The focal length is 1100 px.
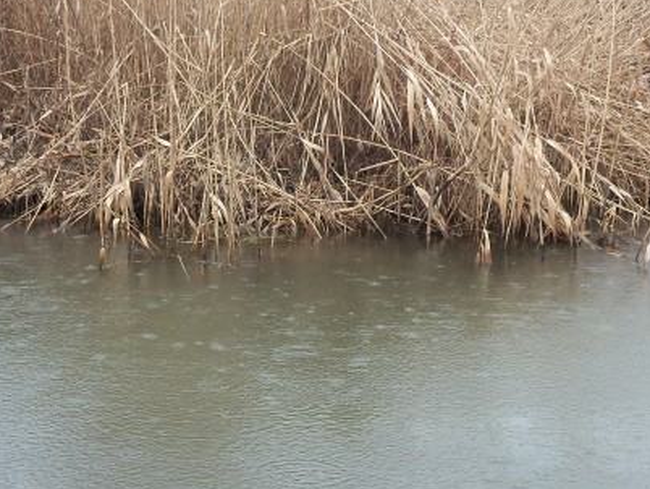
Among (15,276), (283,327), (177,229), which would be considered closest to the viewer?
(283,327)

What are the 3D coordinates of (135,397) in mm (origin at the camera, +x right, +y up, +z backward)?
(-362, -291, -2072)

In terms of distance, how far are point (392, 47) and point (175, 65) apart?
71 cm

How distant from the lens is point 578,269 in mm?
3274

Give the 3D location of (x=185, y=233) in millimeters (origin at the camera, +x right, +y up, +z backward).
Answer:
(-464, 34, -3656)

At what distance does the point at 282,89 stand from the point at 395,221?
23.6 inches

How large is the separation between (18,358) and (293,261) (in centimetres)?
117

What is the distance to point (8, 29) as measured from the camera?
433 centimetres

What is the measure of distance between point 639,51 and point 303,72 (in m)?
1.32

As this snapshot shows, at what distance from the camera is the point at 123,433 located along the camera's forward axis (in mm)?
1893

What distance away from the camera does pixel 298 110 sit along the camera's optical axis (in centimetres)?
382

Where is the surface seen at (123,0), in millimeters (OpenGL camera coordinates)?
(-676, 812, -3749)

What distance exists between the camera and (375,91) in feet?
11.8

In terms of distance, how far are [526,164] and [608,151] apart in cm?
58

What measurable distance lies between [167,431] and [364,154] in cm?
216

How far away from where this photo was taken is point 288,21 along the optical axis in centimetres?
375

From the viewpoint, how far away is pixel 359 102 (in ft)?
12.5

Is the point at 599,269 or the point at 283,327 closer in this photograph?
the point at 283,327

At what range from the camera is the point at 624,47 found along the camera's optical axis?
4.05 metres

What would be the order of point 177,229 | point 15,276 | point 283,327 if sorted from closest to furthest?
point 283,327 → point 15,276 → point 177,229

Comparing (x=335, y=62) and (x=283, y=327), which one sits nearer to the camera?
(x=283, y=327)

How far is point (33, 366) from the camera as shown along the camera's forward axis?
2.26m
